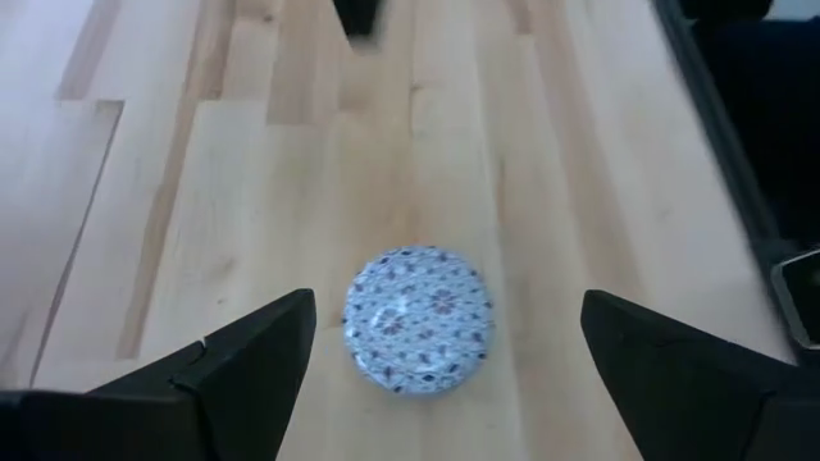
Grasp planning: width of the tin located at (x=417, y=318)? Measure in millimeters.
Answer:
The tin located at (x=417, y=318): about 59 millimeters.
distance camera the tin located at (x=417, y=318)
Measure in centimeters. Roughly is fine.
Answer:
It's roughly 16 centimeters from the lens.
